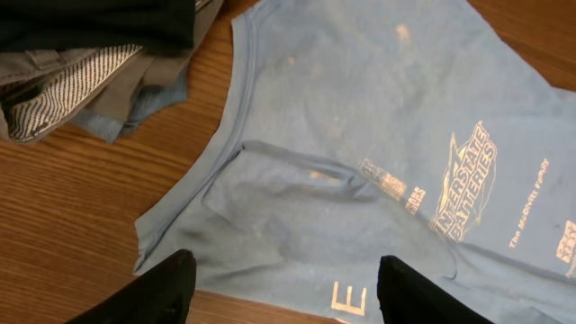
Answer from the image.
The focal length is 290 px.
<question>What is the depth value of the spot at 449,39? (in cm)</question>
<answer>The depth is 28.7 cm.</answer>
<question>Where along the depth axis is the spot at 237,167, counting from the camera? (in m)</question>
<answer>It's 0.253 m away.</answer>
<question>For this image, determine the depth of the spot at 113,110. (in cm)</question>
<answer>17.7 cm or so.</answer>
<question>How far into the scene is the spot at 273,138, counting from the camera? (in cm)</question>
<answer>Somewhere near 25.8 cm.</answer>
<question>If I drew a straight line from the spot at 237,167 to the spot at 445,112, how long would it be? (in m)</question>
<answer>Roughly 0.207 m in a straight line.</answer>
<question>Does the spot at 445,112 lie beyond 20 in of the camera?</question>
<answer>no</answer>
